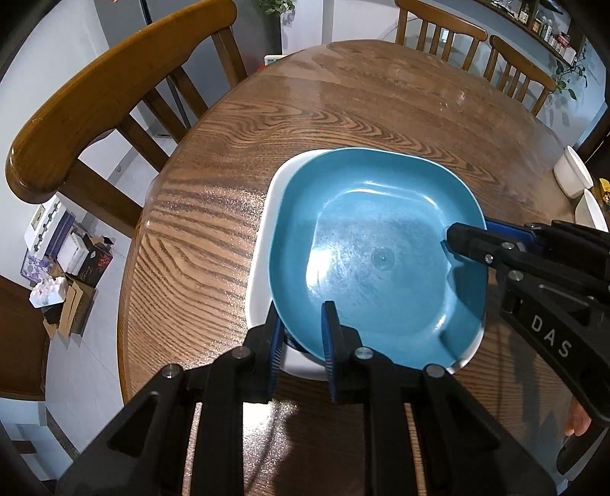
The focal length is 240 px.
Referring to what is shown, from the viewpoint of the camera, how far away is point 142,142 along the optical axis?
0.23m

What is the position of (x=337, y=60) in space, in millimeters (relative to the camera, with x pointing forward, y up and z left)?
(282, 303, -50)

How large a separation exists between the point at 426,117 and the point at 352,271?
22.7cm

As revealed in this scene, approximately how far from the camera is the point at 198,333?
0.13 metres

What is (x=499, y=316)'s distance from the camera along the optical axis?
5.29 inches

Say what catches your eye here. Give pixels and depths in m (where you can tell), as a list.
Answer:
- round wooden table (381,95): 0.236 m
- wooden chair (95,95)
- blue square-ish plate (378,260): 0.134 m
- larger white plate (263,237): 0.128 m

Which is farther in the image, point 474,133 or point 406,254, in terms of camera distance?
point 474,133

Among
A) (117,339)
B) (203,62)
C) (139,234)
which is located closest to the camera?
(117,339)

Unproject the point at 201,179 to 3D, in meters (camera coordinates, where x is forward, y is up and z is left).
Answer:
(0.180, 0.060, 0.090)

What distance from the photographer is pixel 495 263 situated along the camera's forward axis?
3.41 inches

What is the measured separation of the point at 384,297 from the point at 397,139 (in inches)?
6.41

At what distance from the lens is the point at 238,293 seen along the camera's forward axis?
14.4 cm

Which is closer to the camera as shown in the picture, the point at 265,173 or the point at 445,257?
the point at 445,257

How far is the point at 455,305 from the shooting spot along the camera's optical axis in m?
0.12

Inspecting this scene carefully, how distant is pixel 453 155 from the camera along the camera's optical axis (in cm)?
19.7

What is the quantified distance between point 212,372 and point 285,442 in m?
0.09

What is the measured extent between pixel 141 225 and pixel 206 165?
79 mm

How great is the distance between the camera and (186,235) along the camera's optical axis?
160mm
